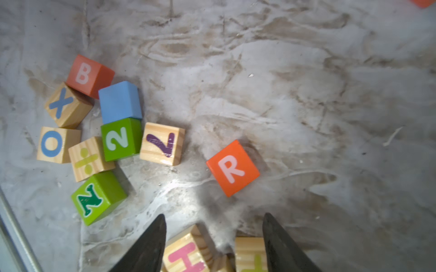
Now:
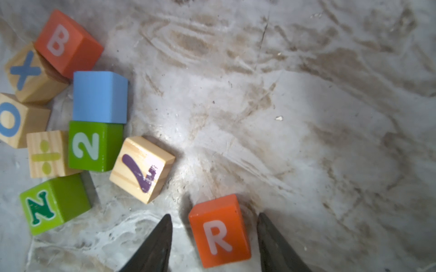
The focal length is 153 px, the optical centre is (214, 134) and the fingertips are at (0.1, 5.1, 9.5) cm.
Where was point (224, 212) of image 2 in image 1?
[231, 149]
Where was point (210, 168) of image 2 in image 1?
[213, 128]
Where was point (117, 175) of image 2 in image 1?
[145, 152]
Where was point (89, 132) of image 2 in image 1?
[117, 128]
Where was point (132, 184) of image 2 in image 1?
[157, 154]
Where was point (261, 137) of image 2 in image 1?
[242, 92]
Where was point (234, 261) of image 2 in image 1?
[249, 181]
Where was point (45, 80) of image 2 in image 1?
[77, 104]
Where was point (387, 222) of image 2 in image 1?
[350, 118]
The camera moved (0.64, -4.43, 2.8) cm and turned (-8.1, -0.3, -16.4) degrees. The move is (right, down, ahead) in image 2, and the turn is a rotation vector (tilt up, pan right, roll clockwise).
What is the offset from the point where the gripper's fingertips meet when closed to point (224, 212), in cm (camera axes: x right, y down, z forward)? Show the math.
Match in image 1: (231, 149)
Lens distortion: small
With the camera's turn undone = (231, 149) rotated by (8.1, 0.3, 16.4) degrees = (230, 132)
Parallax in y = 132 - 212 = -80 px
Pixels from centre = 132 - 134 = -2 px
Depth = (focal length * move down - pixels from centre * move ahead) / parallax = (153 * (-4.43) - (-2) * 2.8) / (-80) = (-677.79 - (-5.6)) / (-80) = -672.19 / (-80) = 8.4 cm
Right of the camera ~ 0.5 cm
Down from the camera ~ 4.0 cm
From the fingertips = (right, down, depth) - fingertips = (0.5, 4.0, 8.4) - (0.1, 5.1, 9.5) = (0.4, -1.1, -1.1) cm
Between the fingers? maybe
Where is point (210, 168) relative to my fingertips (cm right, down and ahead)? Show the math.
Match in image 1: (213, 128)
Lens distortion: small
With the camera's turn undone = (213, 128) rotated by (8.1, 0.3, 16.4) degrees = (219, 106)
Parallax in y = 106 - 168 = -62 px
Pixels from centre = 106 - 134 = -28 px
Depth = (focal length * move down - pixels from centre * move ahead) / parallax = (153 * (-4.43) - (-28) * 2.8) / (-62) = (-677.79 - (-78.4)) / (-62) = -599.39 / (-62) = 9.7 cm
Right of the camera ~ -0.3 cm
Down from the camera ~ 2.0 cm
From the fingertips = (right, down, depth) - fingertips = (-0.3, 2.0, 9.7) - (0.1, 5.1, 9.5) = (-0.4, -3.1, 0.2) cm
Between the fingers? no
